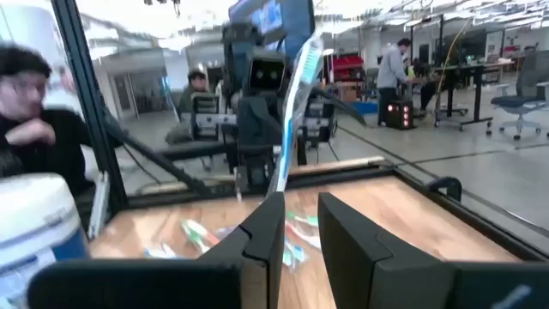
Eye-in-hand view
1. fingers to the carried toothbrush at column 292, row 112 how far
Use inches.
~6.0 inches
